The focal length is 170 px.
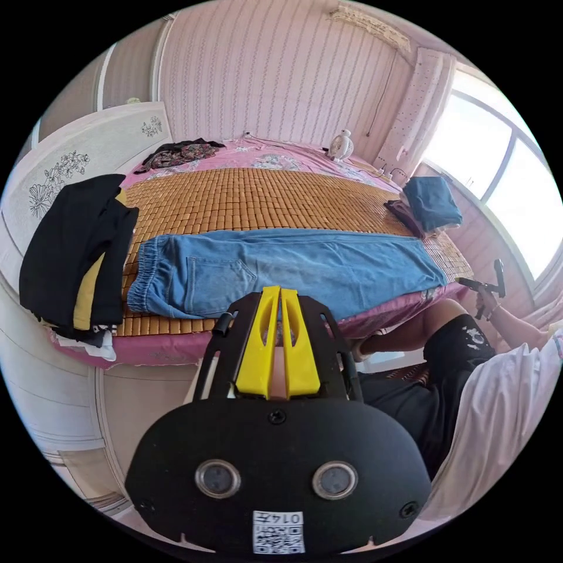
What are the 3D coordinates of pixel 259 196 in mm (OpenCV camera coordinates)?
(-102, -382, 631)

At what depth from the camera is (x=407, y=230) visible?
71.9 centimetres

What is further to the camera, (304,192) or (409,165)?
(409,165)

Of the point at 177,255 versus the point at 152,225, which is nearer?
the point at 177,255

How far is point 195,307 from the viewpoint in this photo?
32.7 cm

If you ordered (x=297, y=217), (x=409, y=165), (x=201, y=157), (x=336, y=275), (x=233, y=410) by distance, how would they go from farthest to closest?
(x=409, y=165), (x=201, y=157), (x=297, y=217), (x=336, y=275), (x=233, y=410)

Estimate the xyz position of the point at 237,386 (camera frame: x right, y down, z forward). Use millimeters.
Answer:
(-19, 41, 60)

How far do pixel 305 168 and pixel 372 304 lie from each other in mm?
1014

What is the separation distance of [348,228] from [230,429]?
26.87 inches

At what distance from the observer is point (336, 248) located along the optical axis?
48.7 cm

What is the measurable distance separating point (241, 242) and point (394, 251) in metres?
0.574

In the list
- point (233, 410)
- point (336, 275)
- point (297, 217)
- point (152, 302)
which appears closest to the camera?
point (233, 410)

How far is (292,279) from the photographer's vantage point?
0.393 m

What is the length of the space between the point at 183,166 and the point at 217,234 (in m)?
0.893

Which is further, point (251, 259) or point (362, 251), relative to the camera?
point (362, 251)

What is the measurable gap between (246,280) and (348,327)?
12.37 inches

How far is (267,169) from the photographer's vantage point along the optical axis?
85.5 centimetres

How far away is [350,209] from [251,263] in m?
0.601

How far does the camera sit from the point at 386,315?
1.598ft

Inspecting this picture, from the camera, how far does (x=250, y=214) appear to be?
1.790 ft

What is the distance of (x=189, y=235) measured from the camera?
38.8 cm

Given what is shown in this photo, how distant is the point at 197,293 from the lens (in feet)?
1.108

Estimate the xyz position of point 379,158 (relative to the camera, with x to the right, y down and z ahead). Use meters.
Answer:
(1.388, -1.868, 1.708)
